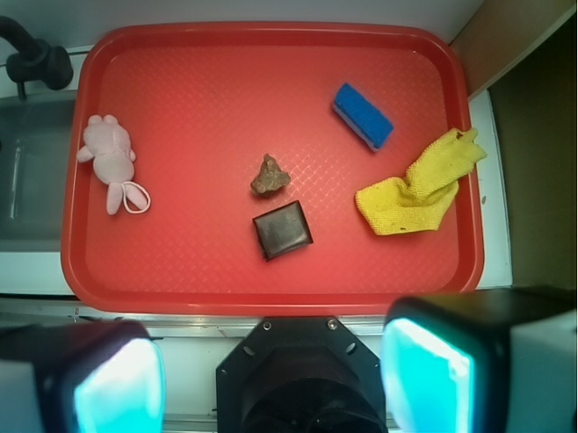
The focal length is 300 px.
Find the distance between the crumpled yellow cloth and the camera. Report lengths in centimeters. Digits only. 27.8
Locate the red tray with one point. (226, 262)
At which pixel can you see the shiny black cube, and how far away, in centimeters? (283, 230), 27.3cm
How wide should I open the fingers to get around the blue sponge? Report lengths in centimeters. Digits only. 3.2
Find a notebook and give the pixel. No notebook in view
